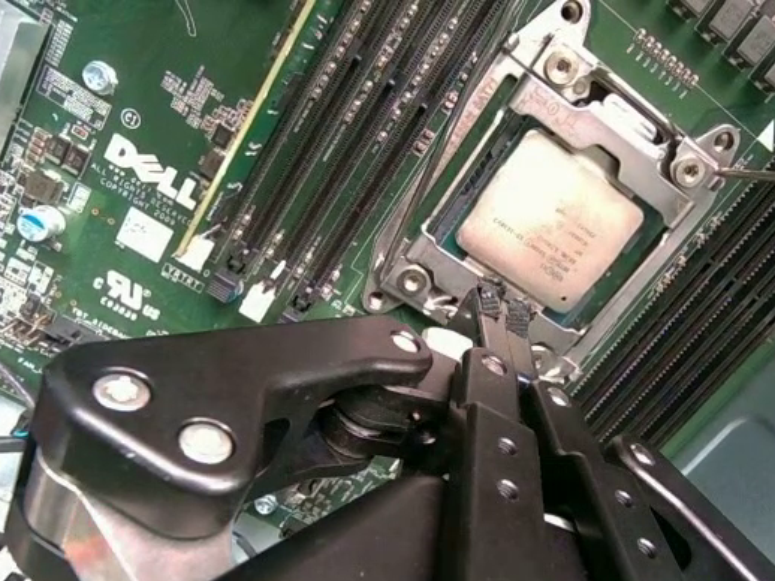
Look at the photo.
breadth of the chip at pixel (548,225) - 0.04 metres
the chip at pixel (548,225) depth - 0.17 metres
